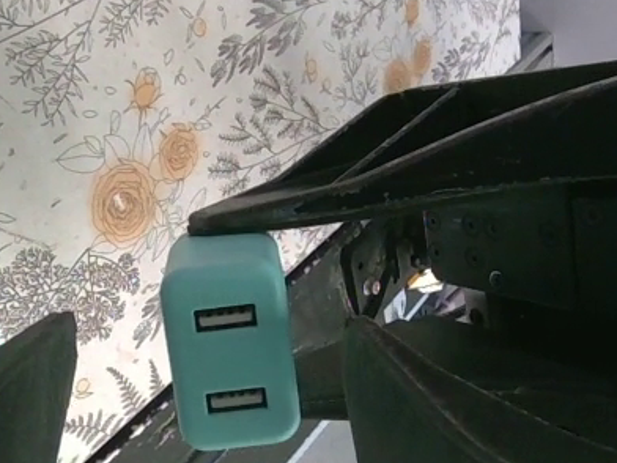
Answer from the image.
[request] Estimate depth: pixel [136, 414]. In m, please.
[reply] Around 0.351 meters.
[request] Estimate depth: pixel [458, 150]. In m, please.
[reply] Around 0.150 meters.
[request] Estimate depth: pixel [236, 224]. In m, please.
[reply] Around 0.156 meters.
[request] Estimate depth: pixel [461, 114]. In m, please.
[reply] Around 0.185 meters.
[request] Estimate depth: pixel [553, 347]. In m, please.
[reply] Around 0.180 meters.
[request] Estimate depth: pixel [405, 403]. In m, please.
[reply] Around 0.100 meters.
